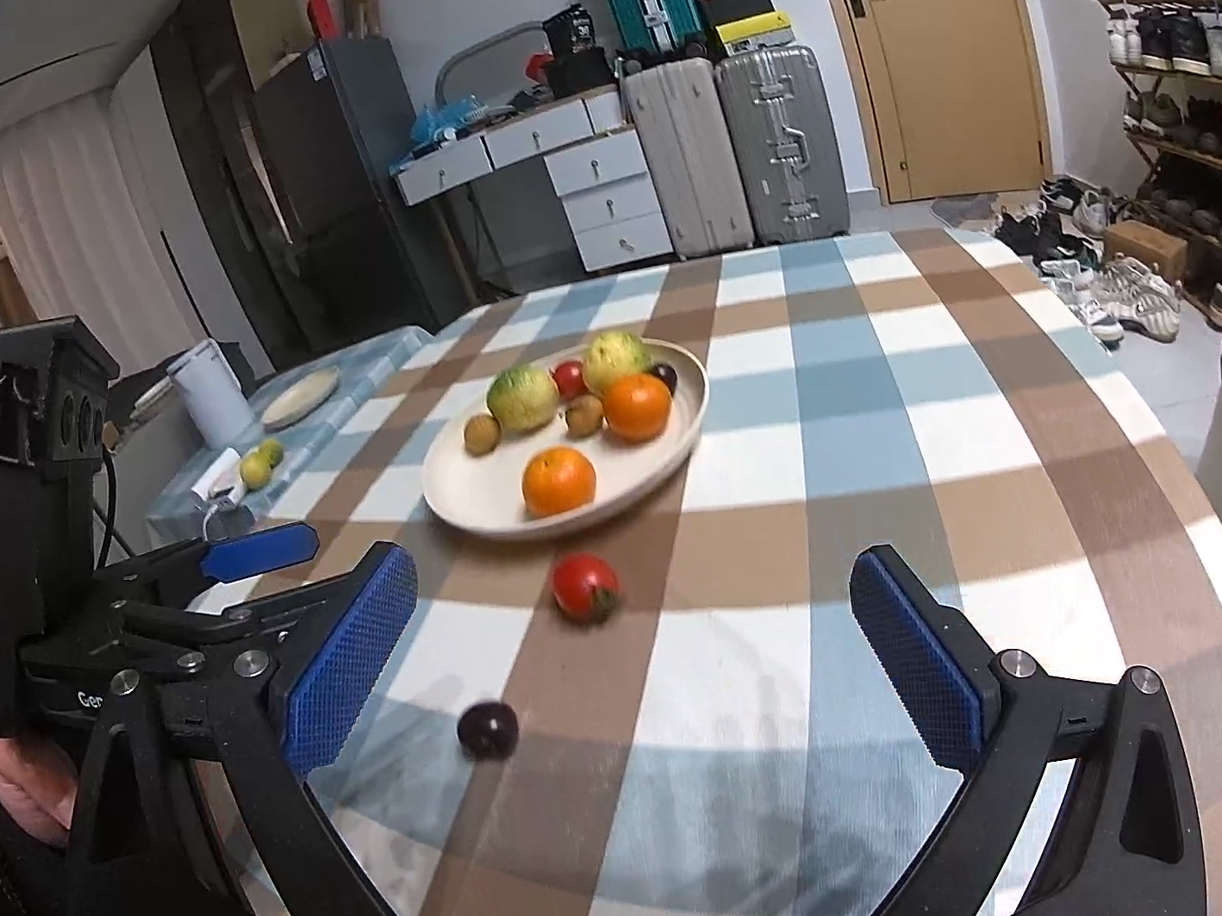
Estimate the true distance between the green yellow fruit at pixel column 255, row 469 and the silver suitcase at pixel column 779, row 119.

170.3 cm

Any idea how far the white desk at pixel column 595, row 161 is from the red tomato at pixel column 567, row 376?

157.2 cm

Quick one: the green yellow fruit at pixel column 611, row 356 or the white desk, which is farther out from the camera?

The white desk

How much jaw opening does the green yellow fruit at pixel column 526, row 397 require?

4.9 cm

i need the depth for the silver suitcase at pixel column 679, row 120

158.2 cm

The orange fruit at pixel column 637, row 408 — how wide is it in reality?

4.0 cm

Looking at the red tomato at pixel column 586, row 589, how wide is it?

3.0 cm

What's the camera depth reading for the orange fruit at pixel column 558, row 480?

27.5 cm

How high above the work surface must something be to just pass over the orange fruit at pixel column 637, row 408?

4.0 cm

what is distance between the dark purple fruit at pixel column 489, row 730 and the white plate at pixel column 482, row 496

17.9 cm

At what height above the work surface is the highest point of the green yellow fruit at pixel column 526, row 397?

4.8 cm

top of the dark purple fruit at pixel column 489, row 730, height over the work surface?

2.0 cm

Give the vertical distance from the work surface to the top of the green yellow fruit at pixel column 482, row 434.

2.8 cm

